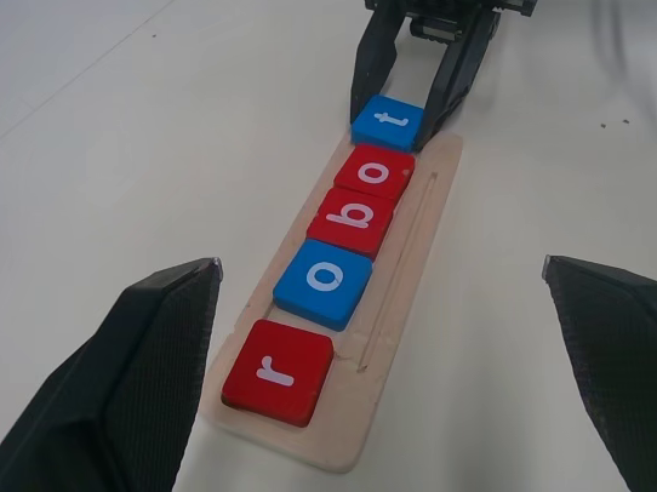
Query: If you measured straight from pixel (x=227, y=424) to pixel (x=373, y=304) with a ruler, what would you get? No need to be exact.
Result: Around 0.07 metres.
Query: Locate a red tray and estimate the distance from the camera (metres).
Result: No red tray in view.
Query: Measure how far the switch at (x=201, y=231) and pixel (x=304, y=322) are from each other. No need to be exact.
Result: No switch visible.
